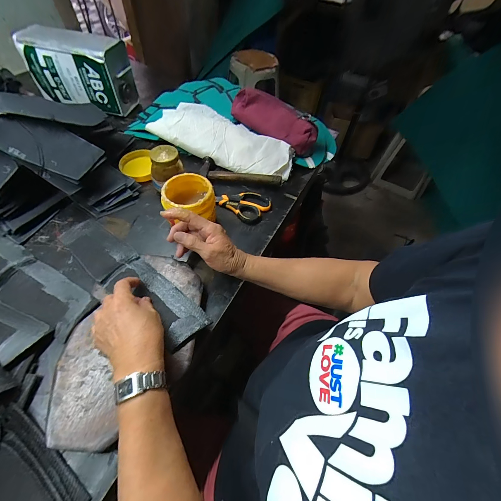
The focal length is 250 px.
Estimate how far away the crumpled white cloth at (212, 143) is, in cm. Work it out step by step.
Opposite edges: (161, 113), (290, 173)
Actual size ≈ 35.6 cm
Size in the image = √((290 − 161)² + (173 − 113)²) = 142 px
Depth = focal length × actual size ÷ size in the image = 250 × 35.6 ÷ 142 = 62.7 cm
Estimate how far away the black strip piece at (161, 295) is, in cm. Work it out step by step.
Opposite edges: (121, 267), (193, 337)
Actual size ≈ 15.4 cm
Size in the image = √((193 − 121)² + (337 − 267)²) = 100 px
Depth = focal length × actual size ÷ size in the image = 250 × 15.4 ÷ 100 = 38.5 cm
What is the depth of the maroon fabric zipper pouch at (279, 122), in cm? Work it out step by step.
Opposite edges: (234, 98), (315, 142)
Actual size ≈ 23.2 cm
Size in the image = √((315 − 234)² + (142 − 98)²) = 92 px
Depth = focal length × actual size ÷ size in the image = 250 × 23.2 ÷ 92 = 63.0 cm
